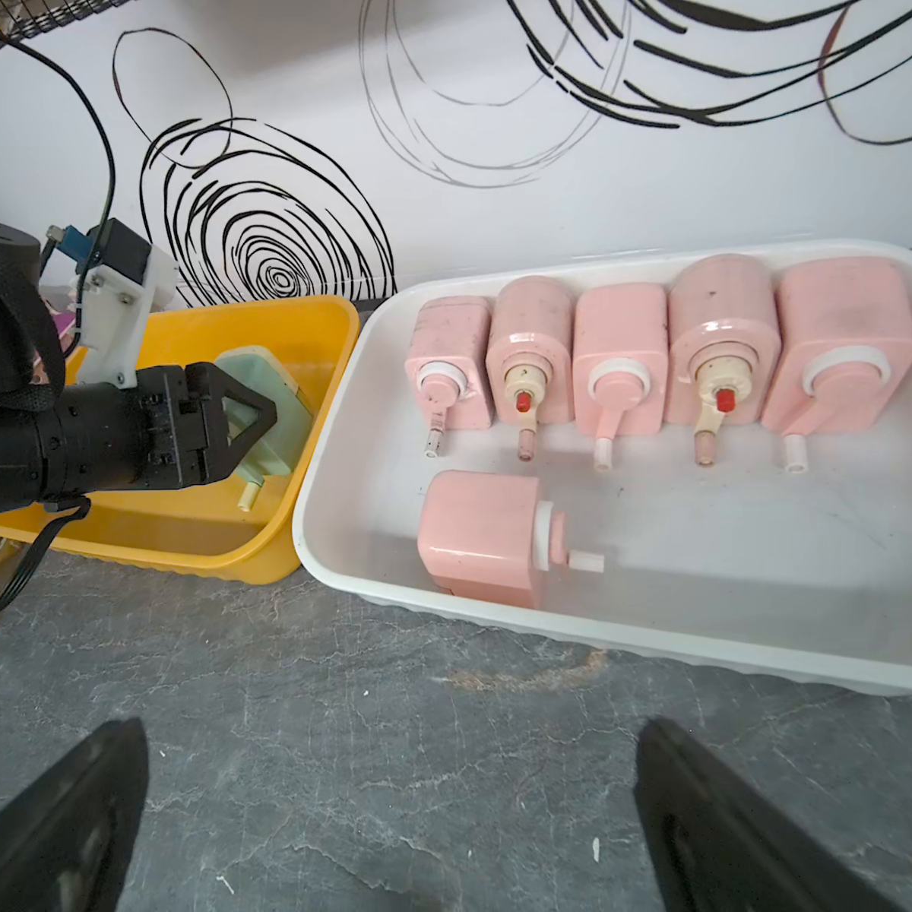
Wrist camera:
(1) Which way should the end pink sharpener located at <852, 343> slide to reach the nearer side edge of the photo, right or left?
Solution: Right
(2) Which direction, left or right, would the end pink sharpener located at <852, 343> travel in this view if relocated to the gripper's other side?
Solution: Left
